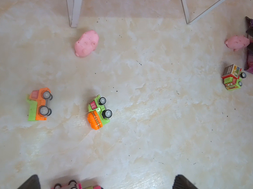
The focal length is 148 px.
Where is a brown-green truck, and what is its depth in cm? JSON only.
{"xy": [232, 77], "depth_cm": 35.2}
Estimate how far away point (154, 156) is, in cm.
29.0
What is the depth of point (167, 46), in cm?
34.0
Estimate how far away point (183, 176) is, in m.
0.089
